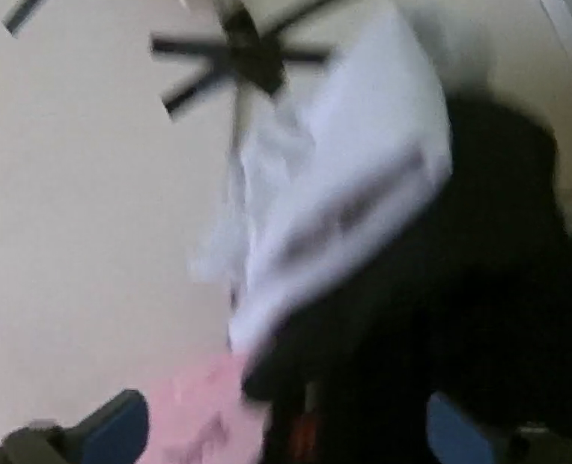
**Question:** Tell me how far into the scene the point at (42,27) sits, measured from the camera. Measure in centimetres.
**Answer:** roughly 42.5 centimetres

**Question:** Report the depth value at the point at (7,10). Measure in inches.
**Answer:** roughly 16.8 inches

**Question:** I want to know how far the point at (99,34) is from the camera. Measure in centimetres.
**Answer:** roughly 42.2 centimetres

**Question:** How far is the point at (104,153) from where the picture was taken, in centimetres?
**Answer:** roughly 44.3 centimetres

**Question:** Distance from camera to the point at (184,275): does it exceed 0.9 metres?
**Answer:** no

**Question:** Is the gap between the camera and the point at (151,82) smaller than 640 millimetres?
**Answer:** yes

